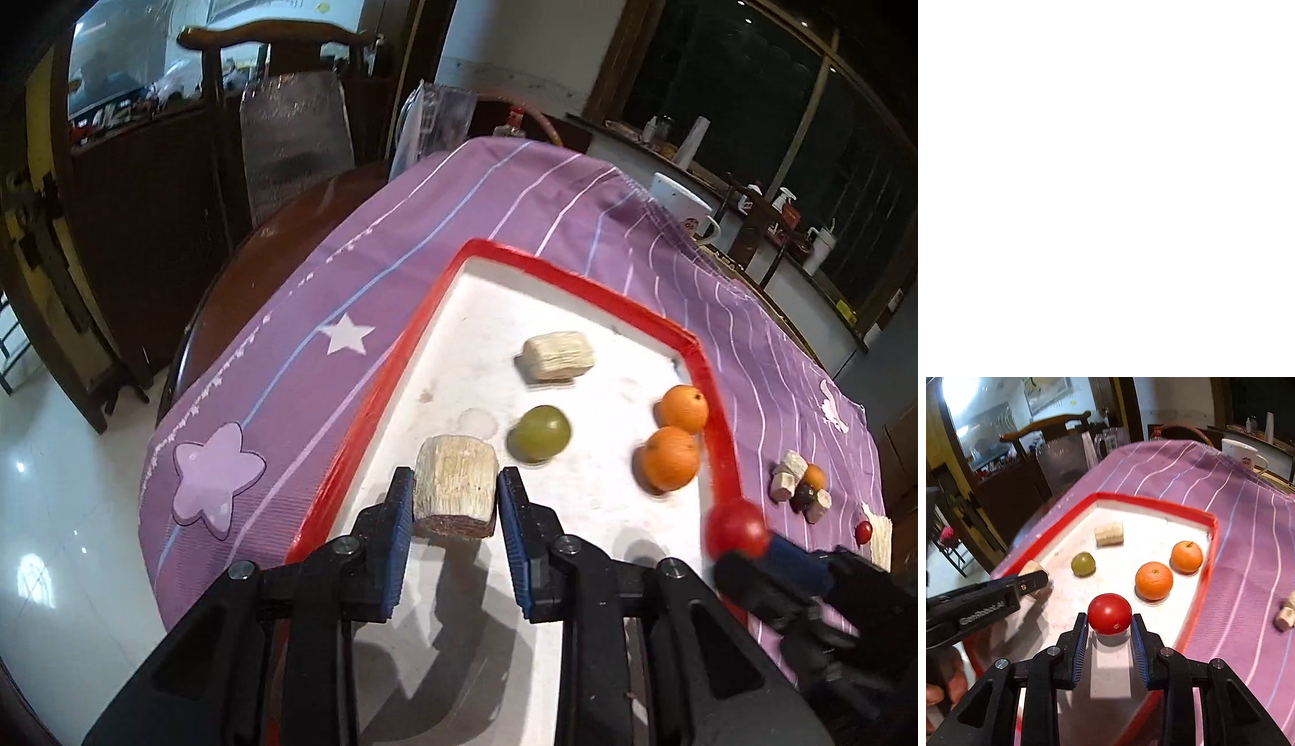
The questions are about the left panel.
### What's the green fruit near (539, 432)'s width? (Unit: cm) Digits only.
2.8

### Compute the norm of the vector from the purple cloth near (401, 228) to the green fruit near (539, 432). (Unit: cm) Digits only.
19.8

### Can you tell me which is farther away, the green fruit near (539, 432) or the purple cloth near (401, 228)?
purple cloth

